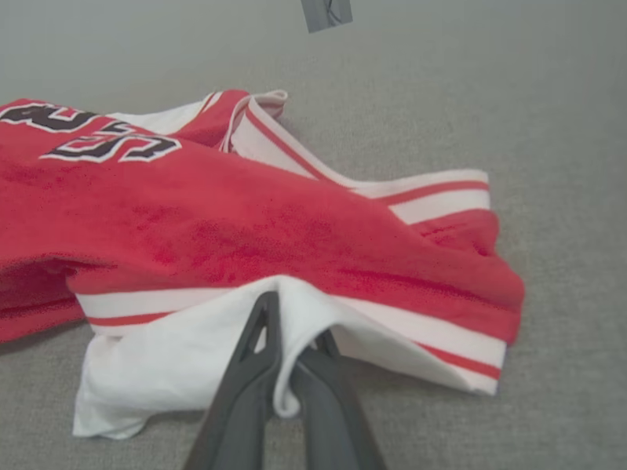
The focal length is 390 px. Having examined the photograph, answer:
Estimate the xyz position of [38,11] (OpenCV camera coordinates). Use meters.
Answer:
(-0.450, -0.368, 0.614)

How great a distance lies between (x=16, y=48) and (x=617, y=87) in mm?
852

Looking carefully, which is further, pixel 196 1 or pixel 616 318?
pixel 196 1

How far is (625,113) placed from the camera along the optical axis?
0.155 meters

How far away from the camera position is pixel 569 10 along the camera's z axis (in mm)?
202

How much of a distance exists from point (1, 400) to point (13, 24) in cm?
74.4

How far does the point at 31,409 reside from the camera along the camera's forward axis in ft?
0.453

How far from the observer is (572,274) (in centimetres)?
12.7

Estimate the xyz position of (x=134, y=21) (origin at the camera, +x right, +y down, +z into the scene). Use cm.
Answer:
(-29.5, -35.1, 63.7)

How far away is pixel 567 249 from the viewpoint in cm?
13.3

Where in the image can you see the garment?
(186, 221)

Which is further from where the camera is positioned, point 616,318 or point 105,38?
point 105,38

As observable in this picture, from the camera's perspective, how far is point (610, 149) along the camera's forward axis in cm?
14.9

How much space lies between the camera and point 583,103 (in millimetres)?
162

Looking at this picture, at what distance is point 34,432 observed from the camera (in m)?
0.132

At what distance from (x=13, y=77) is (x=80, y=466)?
83.7 centimetres

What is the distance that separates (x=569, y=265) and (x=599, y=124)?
0.063 m
